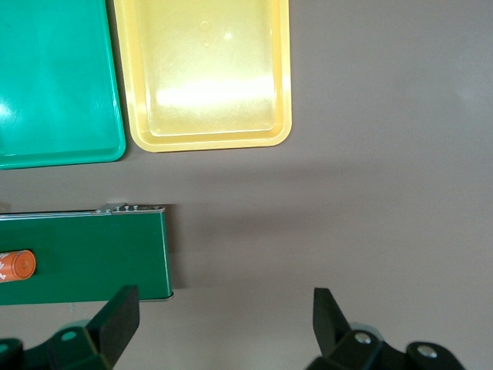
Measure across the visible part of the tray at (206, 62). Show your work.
True size ≈ 26.6 cm
Edges: (124, 76), (290, 72)
Size in the image = √((290 − 124)² + (76 − 72)²) = 166 px
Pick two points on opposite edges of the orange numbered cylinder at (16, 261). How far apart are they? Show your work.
True size ≈ 4.5 cm
Edges: (16, 250), (18, 280)
Size in the image = √((18 − 16)² + (280 − 250)²) = 30 px
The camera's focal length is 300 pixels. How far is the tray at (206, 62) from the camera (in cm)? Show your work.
Distance = focal length × true size / size in the image = 300 × 26.6 / 166 = 48.1 cm
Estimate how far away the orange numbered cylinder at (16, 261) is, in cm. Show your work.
Distance = focal length × true size / size in the image = 300 × 4.5 / 30 = 45.0 cm
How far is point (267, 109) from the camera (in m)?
0.51
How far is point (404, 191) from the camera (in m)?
0.54
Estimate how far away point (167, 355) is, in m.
0.60
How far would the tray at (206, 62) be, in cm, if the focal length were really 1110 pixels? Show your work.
Distance = focal length × true size / size in the image = 1110 × 26.6 / 166 = 177.9 cm
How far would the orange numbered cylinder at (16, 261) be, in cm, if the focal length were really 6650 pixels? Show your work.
Distance = focal length × true size / size in the image = 6650 × 4.5 / 30 = 997.5 cm
